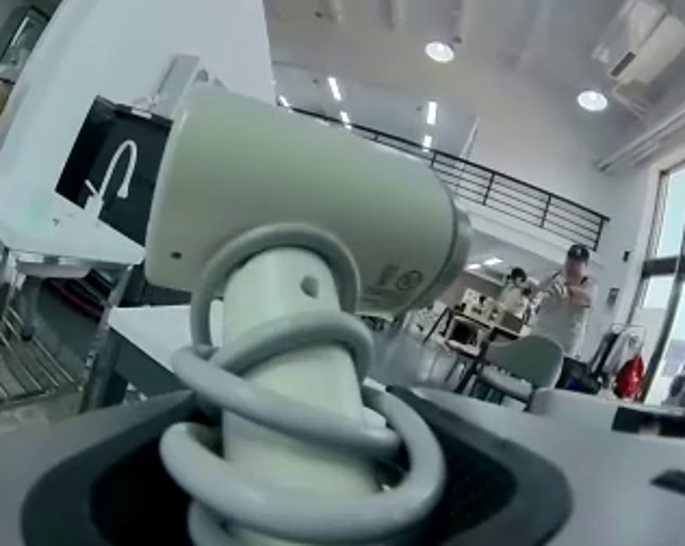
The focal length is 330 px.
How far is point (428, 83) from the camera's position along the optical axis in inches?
254.87

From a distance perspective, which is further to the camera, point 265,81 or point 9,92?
point 265,81

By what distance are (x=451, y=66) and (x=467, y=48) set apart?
0.511 meters

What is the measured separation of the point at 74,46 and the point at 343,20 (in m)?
7.532

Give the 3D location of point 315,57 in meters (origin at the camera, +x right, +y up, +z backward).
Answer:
(-0.552, 5.148, -6.776)

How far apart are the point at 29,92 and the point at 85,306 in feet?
3.372

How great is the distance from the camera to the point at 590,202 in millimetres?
6104

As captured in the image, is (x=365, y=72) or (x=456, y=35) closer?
(x=456, y=35)

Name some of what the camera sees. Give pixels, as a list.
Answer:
- dryer (306,243)

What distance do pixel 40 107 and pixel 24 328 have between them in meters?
0.896

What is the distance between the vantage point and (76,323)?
1172 mm

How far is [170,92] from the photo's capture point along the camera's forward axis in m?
2.319

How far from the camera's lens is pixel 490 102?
630.2 cm

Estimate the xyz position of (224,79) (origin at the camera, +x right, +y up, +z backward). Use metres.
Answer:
(-1.230, 2.058, -2.945)

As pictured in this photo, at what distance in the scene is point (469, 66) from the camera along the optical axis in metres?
6.221

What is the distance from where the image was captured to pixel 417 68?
21.156 feet

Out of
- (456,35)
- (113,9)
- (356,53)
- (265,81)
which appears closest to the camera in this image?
(113,9)

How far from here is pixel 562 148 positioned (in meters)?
6.130
